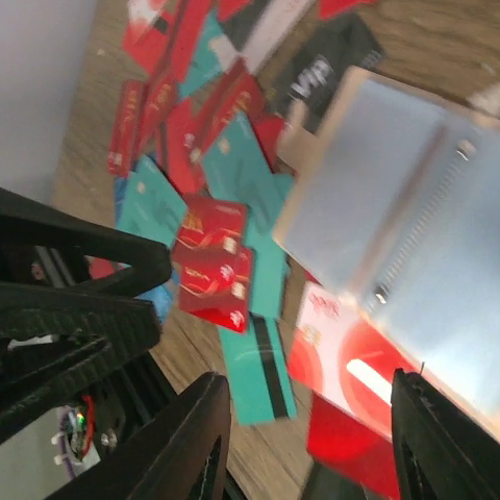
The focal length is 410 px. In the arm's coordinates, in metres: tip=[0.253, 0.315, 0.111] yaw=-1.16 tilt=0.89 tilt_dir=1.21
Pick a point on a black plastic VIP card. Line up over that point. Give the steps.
Black plastic VIP card: pixel (343, 42)
Spot straight below the gripper: (455, 360)
Error right in the image ≈ -0.055 m
Error up in the image ≈ 0.164 m
Image right, in the arm's axes = (cos(yaw), sin(yaw)) = (cos(-1.16), sin(-1.16)) = (0.399, -0.917)
Image up, in the arm's axes = (-sin(yaw), cos(yaw)) = (0.917, 0.399)
Move = error right · image right + error up · image up = -0.055 · (0.399, -0.917) + 0.164 · (0.917, 0.399) = (0.128, 0.116) m
New position = tip + move = (0.253, 0.315) + (0.128, 0.116) = (0.381, 0.431) m
Length of the move = √(0.128² + 0.116²) = 0.173 m
Lined up before the move (within 0.02 m)? 0.173 ≥ 0.02, so no
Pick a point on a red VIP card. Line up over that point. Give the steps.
Red VIP card: pixel (123, 148)
Spot straight below the gripper: (455, 360)
Error right in the image ≈ -0.320 m
Error up in the image ≈ 0.173 m
Image right, in the arm's axes = (cos(yaw), sin(yaw)) = (cos(-1.16), sin(-1.16)) = (0.399, -0.917)
Image up, in the arm's axes = (-sin(yaw), cos(yaw)) = (0.917, 0.399)
Move = error right · image right + error up · image up = -0.320 · (0.399, -0.917) + 0.173 · (0.917, 0.399) = (0.031, 0.362) m
New position = tip + move = (0.253, 0.315) + (0.031, 0.362) = (0.284, 0.677) m
Length of the move = √(0.031² + 0.362²) = 0.363 m
Lined up before the move (within 0.02 m)? 0.363 ≥ 0.02, so no
